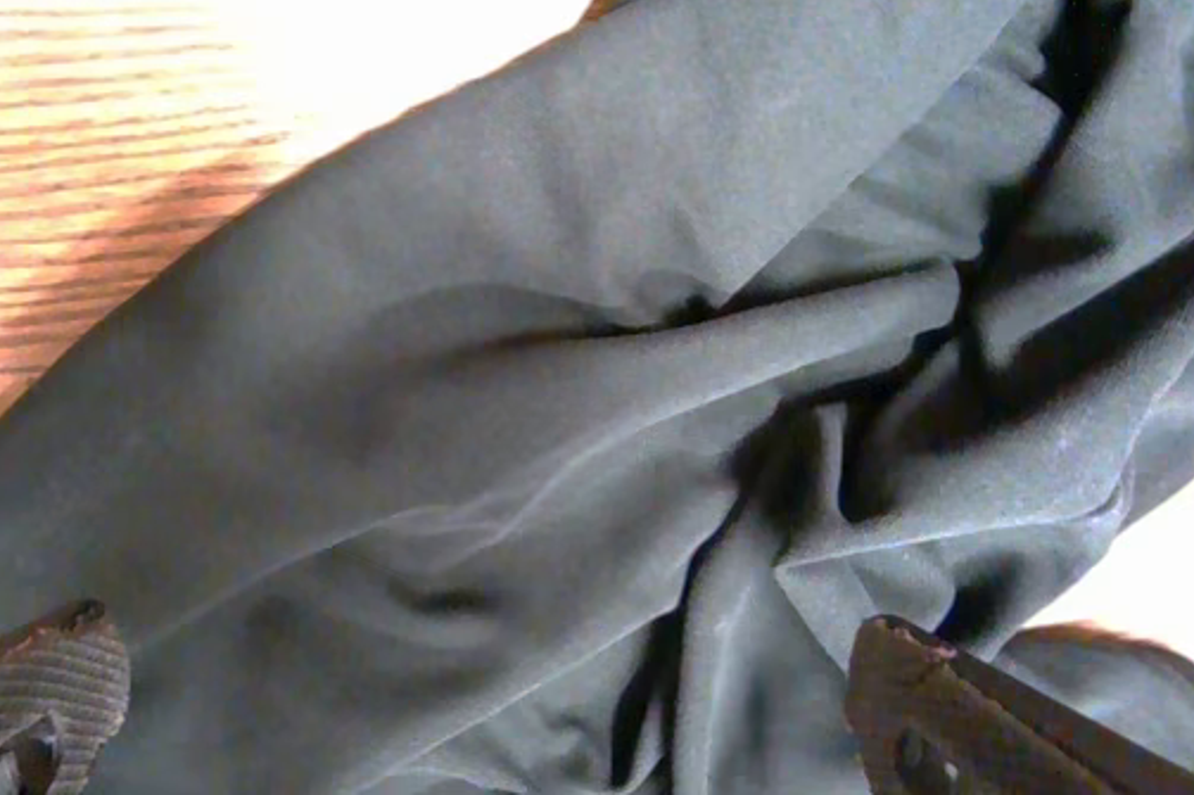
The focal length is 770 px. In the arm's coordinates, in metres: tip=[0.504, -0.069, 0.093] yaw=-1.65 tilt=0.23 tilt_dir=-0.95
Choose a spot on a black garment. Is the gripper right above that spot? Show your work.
Black garment: at (713, 354)
Going straight down, the gripper lands at: (414, 397)
Error right in the picture ≈ 0.070 m
Error up in the picture ≈ 0.010 m
Picture right, in the arm's axes = (cos(yaw), sin(yaw)) = (cos(-1.65), sin(-1.65)) = (-0.079, -0.997)
Picture up, in the arm's axes = (-sin(yaw), cos(yaw)) = (0.997, -0.079)
Move = error right × picture right + error up × picture up = 0.070 × (-0.079, -0.997) + 0.010 × (0.997, -0.079) = (0.004, -0.071) m
Target = tip + move = (0.504, -0.069) + (0.004, -0.071) = (0.508, -0.140) m
Length of the move = √(0.004² + (-0.071)²) = 0.071 m
Lined up (within 0.02 m)? 0.071 ≥ 0.02, so no
